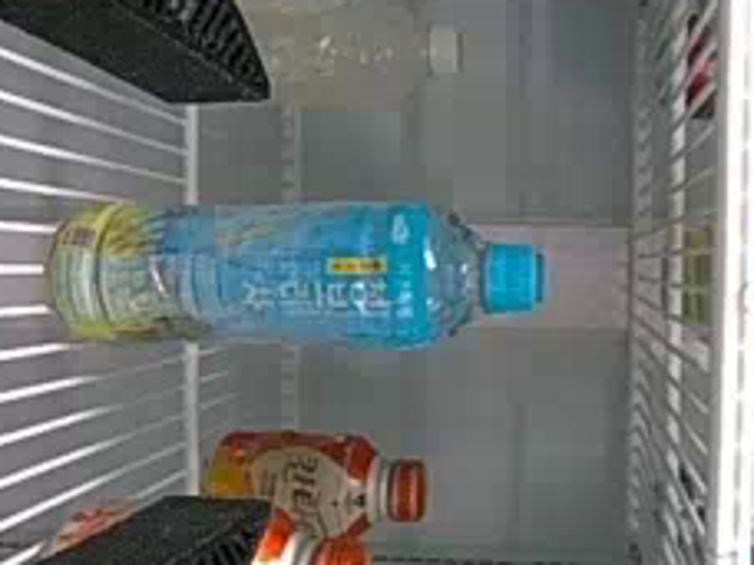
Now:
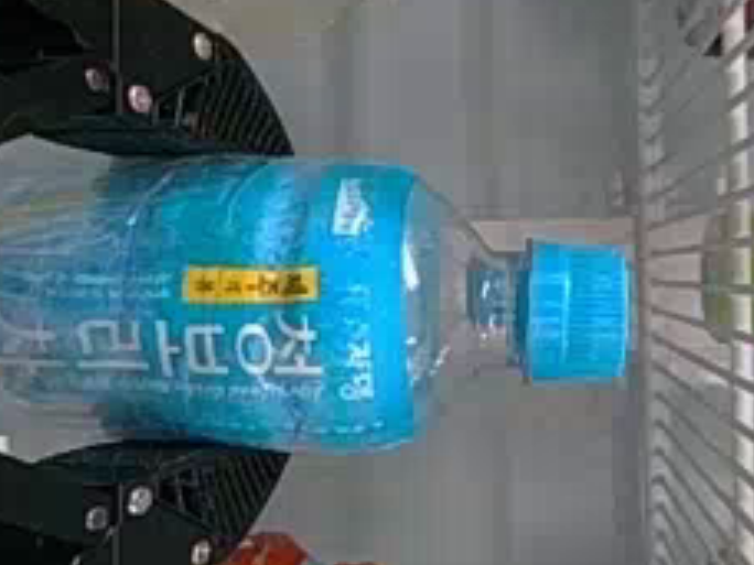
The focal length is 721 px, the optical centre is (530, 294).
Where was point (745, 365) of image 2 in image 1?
[674, 336]
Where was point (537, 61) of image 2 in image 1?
[561, 104]
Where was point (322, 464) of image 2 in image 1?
[385, 402]
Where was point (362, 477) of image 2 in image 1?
[414, 414]
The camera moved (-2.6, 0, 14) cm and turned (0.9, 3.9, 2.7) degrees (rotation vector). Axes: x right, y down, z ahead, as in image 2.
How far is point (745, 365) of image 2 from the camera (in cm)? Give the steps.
In image 1: (674, 336)
Lens distortion: small
With the camera's turn undone = (674, 336) rotated by (-0.9, -3.9, -2.7) degrees = (626, 341)
Parallax in x = 626 - 745 = -119 px
Pixels from centre = 626 - 530 = 96 px
Depth = (focal length × move right - pixels from centre × move ahead) / parallax = (721 × (-2.6) - 96 × 14) / (-119) = (-1874.6 - 1344) / (-119) = -3218.6 / (-119) = 27.0 cm
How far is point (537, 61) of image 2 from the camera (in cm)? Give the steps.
In image 1: (561, 104)
Lens distortion: small
With the camera's turn undone = (561, 104) rotated by (-0.9, -3.9, -2.7) degrees = (503, 116)
Parallax in y = 116 - 61 = 55 px
Pixels from centre = 116 - 294 = -178 px
Depth = (focal length × move down - pixels from centre × move ahead) / parallax = (721 × 0 - (-178) × 14) / 55 = (0 - (-2492)) / 55 = 2492 / 55 = 45.3 cm
